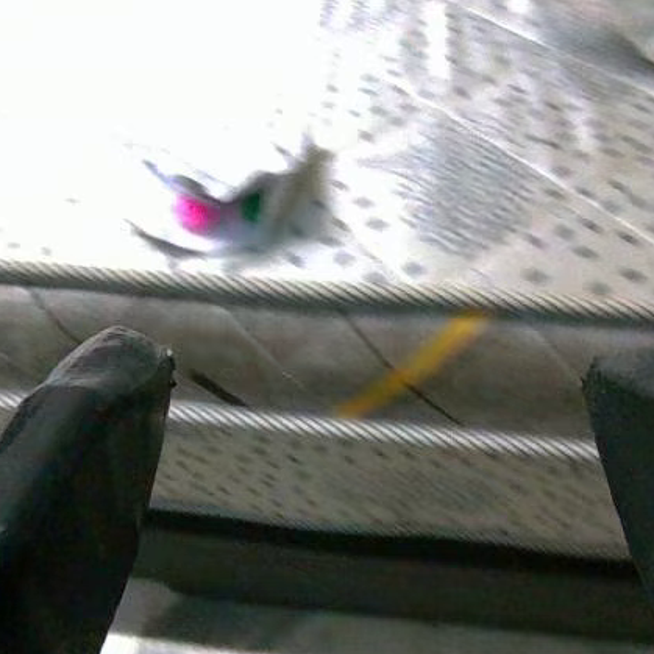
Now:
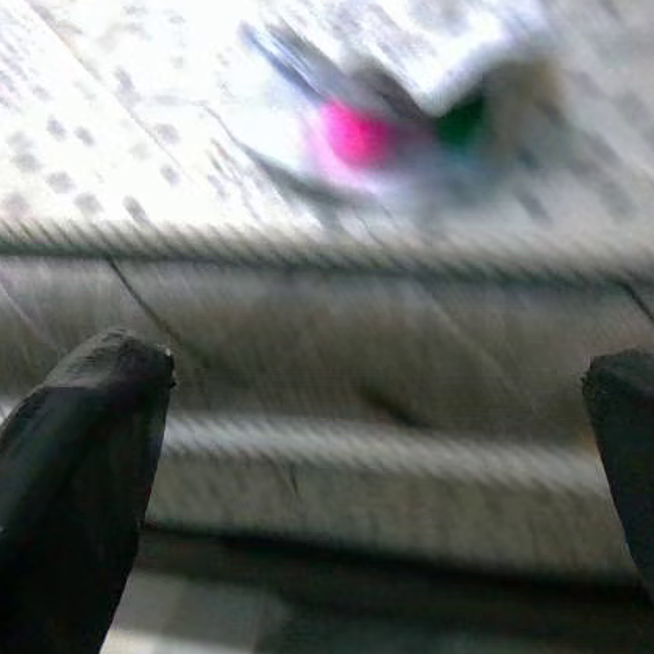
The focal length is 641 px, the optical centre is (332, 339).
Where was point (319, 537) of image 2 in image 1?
[183, 505]
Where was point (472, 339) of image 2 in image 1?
[255, 339]
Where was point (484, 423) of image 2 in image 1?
[269, 396]
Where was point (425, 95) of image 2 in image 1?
[232, 191]
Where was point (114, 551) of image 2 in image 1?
on the gripper
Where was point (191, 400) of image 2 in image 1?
hidden
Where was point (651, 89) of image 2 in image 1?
[379, 192]
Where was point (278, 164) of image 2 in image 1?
[143, 227]
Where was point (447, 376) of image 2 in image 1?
[243, 364]
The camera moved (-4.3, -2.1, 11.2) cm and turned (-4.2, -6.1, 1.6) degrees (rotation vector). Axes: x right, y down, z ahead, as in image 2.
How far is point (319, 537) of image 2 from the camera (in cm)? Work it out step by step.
Match in image 1: (183, 505)
Lens distortion: small
With the camera's turn undone = (183, 505) rotated by (4.2, 6.1, -1.6) degrees = (259, 456)
Shift in y = 456 − 537 = -81 px
Pixels from centre = 456 − 339 = 117 px
Depth = (focal length × move down − pixels from centre × move ahead) / shift = (641 × (-2.1) − 117 × 11.2) / (-81) = (-1346.1 − 1310.4) / (-81) = -2656.5 / (-81) = 32.8 cm
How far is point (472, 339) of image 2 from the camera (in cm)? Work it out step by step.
Match in image 1: (255, 339)
Lens distortion: small
With the camera's turn undone = (255, 339) rotated by (4.2, 6.1, -1.6) degrees = (323, 293)
Shift in x = 323 − 472 = -149 px
Pixels from centre = 323 − 332 = -9 px
Depth = (focal length × move right − pixels from centre × move ahead) / shift = (641 × (-4.3) − (-9) × 11.2) / (-149) = (-2756.3 − (-100.8)) / (-149) = -2655.5 / (-149) = 17.8 cm
